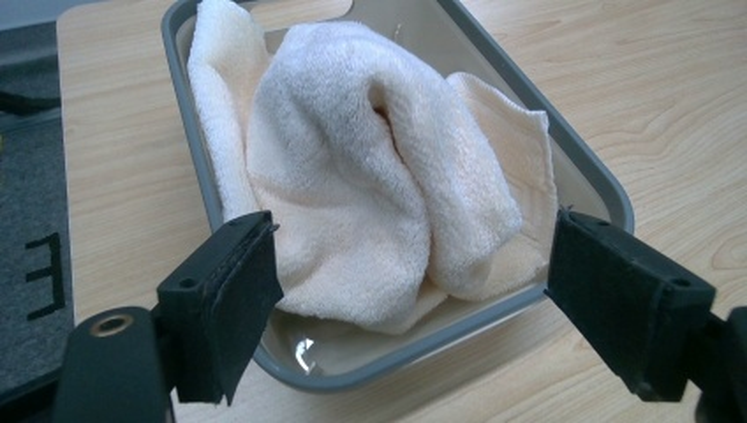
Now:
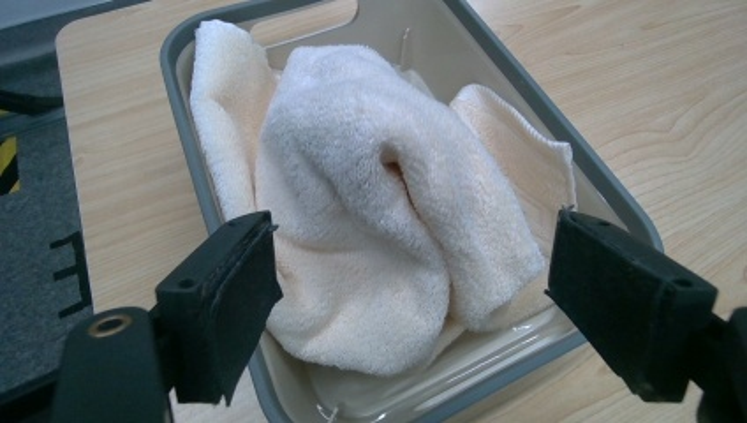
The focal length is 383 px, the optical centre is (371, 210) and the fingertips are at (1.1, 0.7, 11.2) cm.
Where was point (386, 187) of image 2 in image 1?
[372, 124]
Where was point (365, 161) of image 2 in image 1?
[354, 93]
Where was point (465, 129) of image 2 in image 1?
[449, 87]
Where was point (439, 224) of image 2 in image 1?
[421, 165]
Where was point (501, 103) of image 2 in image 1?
[484, 86]
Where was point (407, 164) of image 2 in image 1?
[393, 101]
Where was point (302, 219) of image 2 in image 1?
[289, 168]
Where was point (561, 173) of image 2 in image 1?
[538, 142]
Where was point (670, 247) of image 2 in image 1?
[643, 235]
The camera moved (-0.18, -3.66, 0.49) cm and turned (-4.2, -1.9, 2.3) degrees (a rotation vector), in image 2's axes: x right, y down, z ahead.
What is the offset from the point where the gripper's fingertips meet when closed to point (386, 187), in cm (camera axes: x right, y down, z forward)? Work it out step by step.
In image 1: (372, 124)
Lens distortion: small
With the camera's turn undone = (372, 124) rotated by (4.2, 1.9, -2.3) degrees = (381, 94)
Parallax in y = 94 - 187 = -93 px
Pixels from centre = 94 - 210 = -116 px
Depth = (focal length * move down - pixels from centre * move ahead) / parallax = (383 * (-3.66) - (-116) * 0.49) / (-93) = (-1401.78 - (-56.84)) / (-93) = -1344.94 / (-93) = 14.5 cm
Right of the camera = (x - centre x) * depth / focal length = (386 - 371) * 14.5 / 383 = 0.6 cm
Down from the camera = (y - centre y) * depth / focal length = (187 - 210) * 14.5 / 383 = -0.9 cm
Offset = (right, down, depth) - fingertips = (0.6, -0.9, 14.5) - (1.1, 0.7, 11.2) = (-0.5, -1.6, 3.3) cm
Between the fingers? no
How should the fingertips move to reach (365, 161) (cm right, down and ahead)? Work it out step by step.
In image 1: (354, 93)
Lens distortion: small
With the camera's turn undone = (354, 93) rotated by (4.2, 1.9, -2.3) degrees = (361, 62)
Parallax in y = 62 - 161 = -99 px
Pixels from centre = 62 - 210 = -148 px
Depth = (focal length * move down - pixels from centre * move ahead) / parallax = (383 * (-3.66) - (-148) * 0.49) / (-99) = (-1401.78 - (-72.52)) / (-99) = -1329.26 / (-99) = 13.4 cm
Right of the camera = (x - centre x) * depth / focal length = (365 - 371) * 13.4 / 383 = -0.2 cm
Down from the camera = (y - centre y) * depth / focal length = (161 - 210) * 13.4 / 383 = -1.7 cm
Offset = (right, down, depth) - fingertips = (-0.2, -1.7, 13.4) - (1.1, 0.7, 11.2) = (-1.3, -2.4, 2.2) cm
Between the fingers? no
